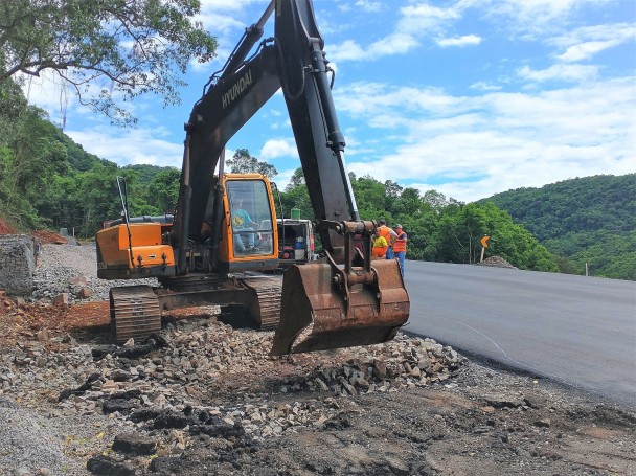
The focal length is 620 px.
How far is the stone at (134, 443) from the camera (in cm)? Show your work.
Edge pixels: (113, 441), (156, 446)
Real size ≈ 32.5 cm
Apparent size = √((156 − 113)² + (446 − 441)²) = 43 px
Depth = focal length × real size ÷ apparent size = 620 × 32.5 ÷ 43 = 468.6 cm
